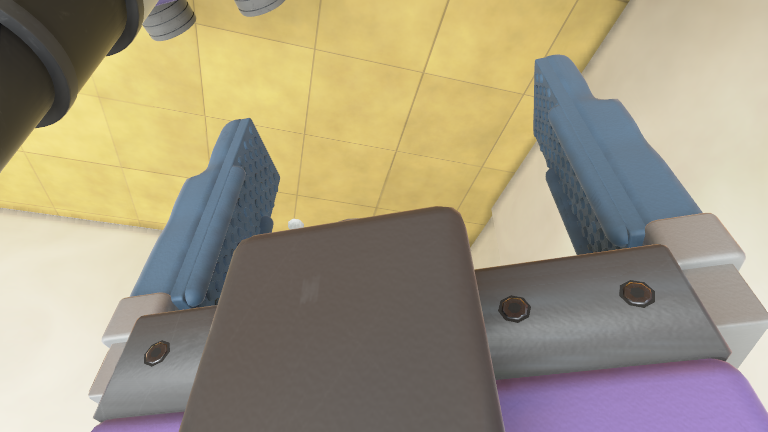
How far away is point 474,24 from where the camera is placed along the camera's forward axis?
43.71 inches

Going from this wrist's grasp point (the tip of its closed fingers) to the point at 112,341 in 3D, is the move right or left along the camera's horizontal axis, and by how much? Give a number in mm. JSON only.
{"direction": "left", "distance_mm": 61}

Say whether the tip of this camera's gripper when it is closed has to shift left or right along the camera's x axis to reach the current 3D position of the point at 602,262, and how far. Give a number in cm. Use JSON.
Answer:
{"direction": "right", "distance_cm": 3.1}

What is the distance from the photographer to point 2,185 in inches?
63.06

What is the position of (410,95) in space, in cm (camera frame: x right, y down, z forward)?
(7.7, -34.8, 127.8)

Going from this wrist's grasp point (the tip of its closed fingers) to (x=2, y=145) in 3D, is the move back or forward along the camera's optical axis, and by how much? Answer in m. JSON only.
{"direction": "forward", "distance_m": 0.185}

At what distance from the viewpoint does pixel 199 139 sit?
4.654ft

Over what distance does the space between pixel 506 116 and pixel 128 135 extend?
1186 millimetres

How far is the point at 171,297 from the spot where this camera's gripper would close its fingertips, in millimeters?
91

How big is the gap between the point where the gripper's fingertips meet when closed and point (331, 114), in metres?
1.222

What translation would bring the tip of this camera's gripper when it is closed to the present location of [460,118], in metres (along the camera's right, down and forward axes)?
(0.228, -0.263, 1.186)

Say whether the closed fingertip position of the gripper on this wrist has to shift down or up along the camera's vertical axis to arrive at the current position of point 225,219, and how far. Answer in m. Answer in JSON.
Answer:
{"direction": "down", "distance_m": 0.033}

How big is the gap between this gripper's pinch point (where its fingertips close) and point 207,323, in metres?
0.098

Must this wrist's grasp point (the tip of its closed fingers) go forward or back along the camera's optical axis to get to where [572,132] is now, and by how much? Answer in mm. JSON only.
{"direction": "back", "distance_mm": 45}

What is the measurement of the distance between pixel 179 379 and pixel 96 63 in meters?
0.489

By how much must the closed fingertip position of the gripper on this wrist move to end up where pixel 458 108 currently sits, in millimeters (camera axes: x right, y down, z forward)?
(217, -286, 1157)

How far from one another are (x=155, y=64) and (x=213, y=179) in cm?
128.9

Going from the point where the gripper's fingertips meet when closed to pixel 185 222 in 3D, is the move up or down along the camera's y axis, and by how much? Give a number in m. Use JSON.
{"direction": "down", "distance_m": 0.034}

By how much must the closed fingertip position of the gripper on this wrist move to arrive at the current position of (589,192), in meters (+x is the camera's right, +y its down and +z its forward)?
(0.042, 0.027, -0.058)

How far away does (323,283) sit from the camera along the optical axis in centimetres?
5.1
